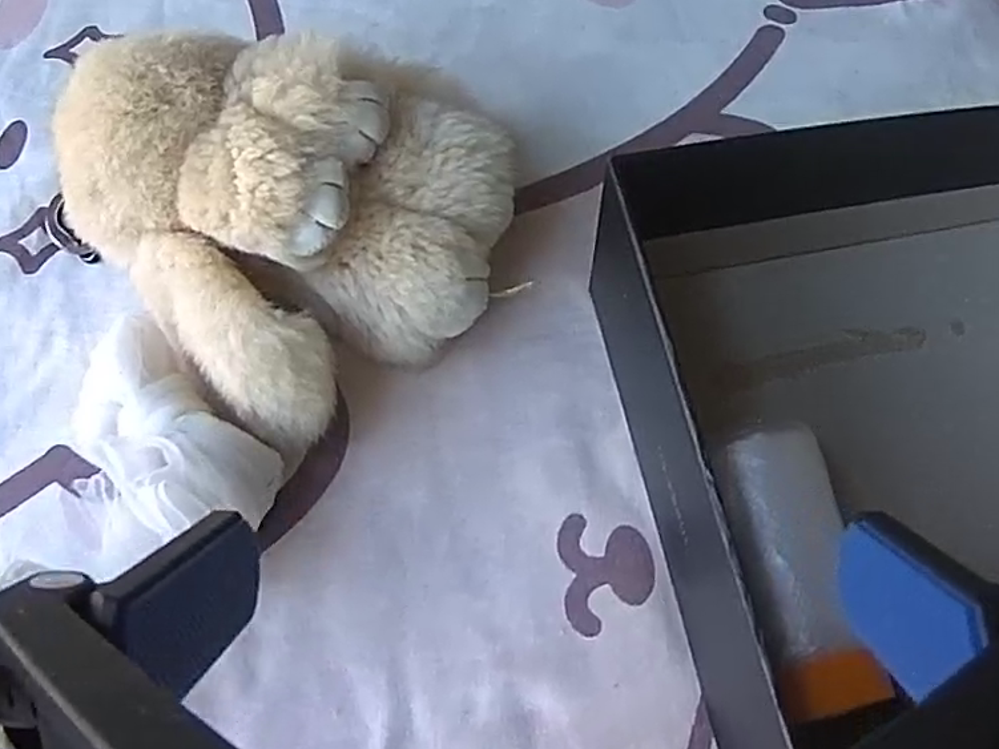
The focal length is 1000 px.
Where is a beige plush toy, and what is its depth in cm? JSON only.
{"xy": [200, 149], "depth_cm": 27.8}
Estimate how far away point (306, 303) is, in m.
0.298
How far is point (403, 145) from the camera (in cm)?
29.9
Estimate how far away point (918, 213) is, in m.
0.337
